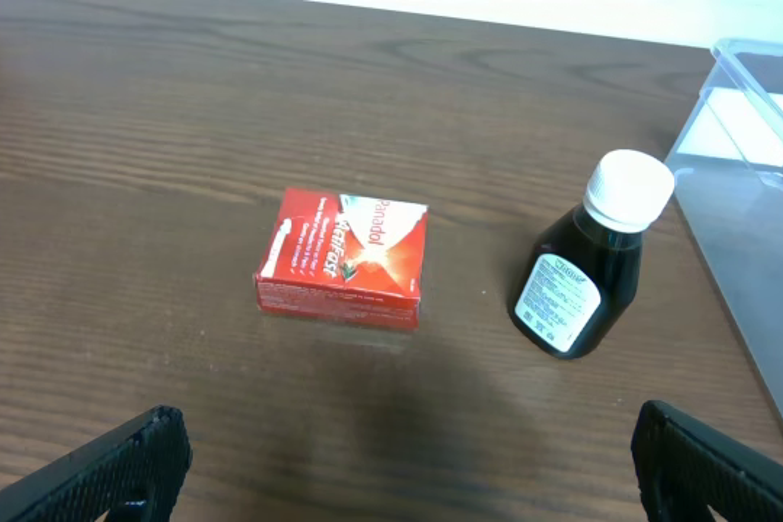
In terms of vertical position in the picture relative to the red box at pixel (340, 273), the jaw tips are further down.
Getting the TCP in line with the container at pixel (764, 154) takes 21.9 centimetres to the right and 0.7 centimetres up.
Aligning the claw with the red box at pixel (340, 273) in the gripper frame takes 3.0 centimetres to the left and 4.0 centimetres down.
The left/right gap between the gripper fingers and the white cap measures 9.0 centimetres to the right.
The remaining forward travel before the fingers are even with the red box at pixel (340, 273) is 14.4 centimetres.
